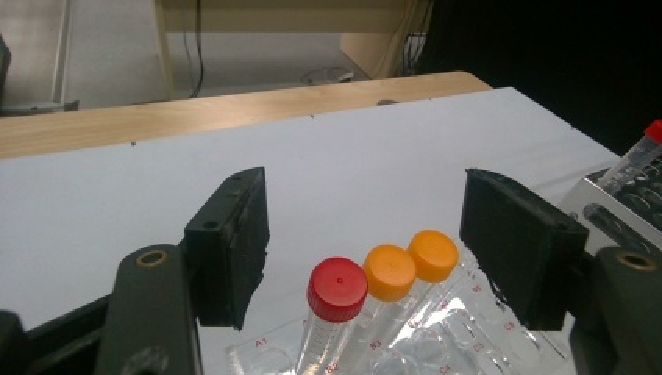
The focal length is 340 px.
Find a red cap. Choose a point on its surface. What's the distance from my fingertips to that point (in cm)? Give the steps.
Where the fingertips would meet: pixel (360, 193), depth: about 11.2 cm
Red cap: pixel (336, 292), depth: about 11.5 cm
Ahead = object depth - fingertip depth = 11.5 - 11.2 = 0.3 cm
Right of the fingertips: about -0.8 cm
Down from the fingertips: about 3.4 cm
Straight-line distance = sqrt(ahead^2 + right^2 + down^2) = sqrt(0.3^2 + (-0.8)^2 + 3.4^2) = 3.5 cm
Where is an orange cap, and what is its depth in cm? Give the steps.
Location: (389, 267)
Edges: (390, 246), (390, 300)
Span in the image = 300 - 246 = 54 px
True span: about 2.2 cm
Distance from the camera = focal length * true span / span in the image = 340 * 2.2 / 54 = 13.9 cm
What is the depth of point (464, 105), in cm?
52.0
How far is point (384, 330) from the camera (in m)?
0.173
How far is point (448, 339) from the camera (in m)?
0.240
